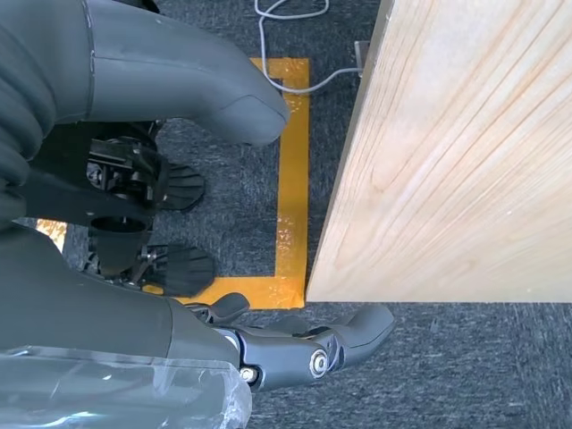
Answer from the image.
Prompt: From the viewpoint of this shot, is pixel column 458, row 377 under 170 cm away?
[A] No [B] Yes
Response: [B] Yes

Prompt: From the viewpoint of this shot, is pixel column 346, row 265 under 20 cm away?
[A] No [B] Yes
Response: [A] No

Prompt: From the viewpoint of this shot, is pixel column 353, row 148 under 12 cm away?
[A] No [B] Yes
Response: [A] No

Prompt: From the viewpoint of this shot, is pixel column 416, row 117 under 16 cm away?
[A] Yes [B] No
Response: [B] No

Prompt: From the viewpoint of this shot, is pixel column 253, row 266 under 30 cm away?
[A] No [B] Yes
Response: [A] No

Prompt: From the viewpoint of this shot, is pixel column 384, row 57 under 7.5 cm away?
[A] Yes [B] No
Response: [B] No

